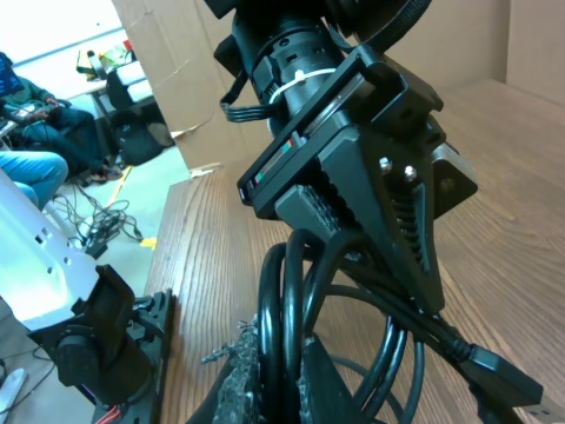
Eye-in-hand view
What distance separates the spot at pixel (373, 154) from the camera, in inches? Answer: 6.3 inches.
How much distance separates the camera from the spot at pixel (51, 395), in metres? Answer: 1.624 metres.
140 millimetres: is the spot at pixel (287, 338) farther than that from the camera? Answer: No.
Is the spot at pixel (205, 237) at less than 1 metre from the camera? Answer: Yes.
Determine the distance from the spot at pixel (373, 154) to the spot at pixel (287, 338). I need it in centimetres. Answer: 9.9 centimetres.
